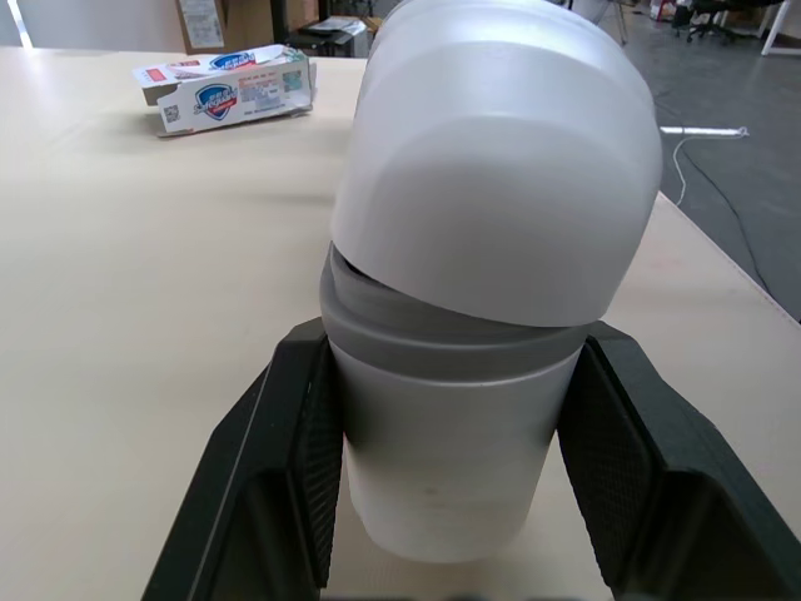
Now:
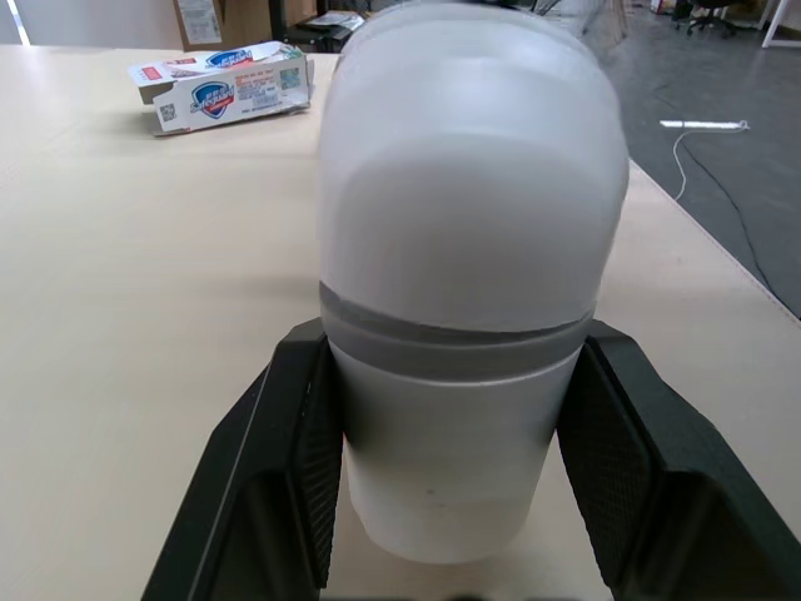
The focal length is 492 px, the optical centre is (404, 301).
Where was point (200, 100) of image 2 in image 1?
[204, 102]
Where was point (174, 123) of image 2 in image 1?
[178, 124]
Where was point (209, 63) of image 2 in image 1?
[213, 65]
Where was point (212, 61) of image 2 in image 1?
[215, 64]
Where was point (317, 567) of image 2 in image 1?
on the gripper
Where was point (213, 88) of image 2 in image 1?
[216, 90]
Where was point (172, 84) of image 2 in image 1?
[176, 86]
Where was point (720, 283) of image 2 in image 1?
[718, 285]
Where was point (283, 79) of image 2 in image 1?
[286, 81]
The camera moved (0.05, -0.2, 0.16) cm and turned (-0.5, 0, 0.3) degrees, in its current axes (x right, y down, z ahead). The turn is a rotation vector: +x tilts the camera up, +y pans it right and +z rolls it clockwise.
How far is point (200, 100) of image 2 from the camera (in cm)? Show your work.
Match in image 1: (204, 102)
Lens distortion: small
Corrected for the turn = (204, 102) rotated by (0.5, 0, -0.3) degrees = (202, 98)
Shift in x = 202 - 200 = 2 px, too small to triangulate
Depth ~ 32.9 cm
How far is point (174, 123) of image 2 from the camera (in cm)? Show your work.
Match in image 1: (178, 124)
Lens distortion: small
Corrected for the turn = (178, 124) rotated by (0.5, 0, -0.3) degrees = (176, 120)
Shift in y = 120 - 123 = -3 px, too small to triangulate
Depth ~ 32.8 cm
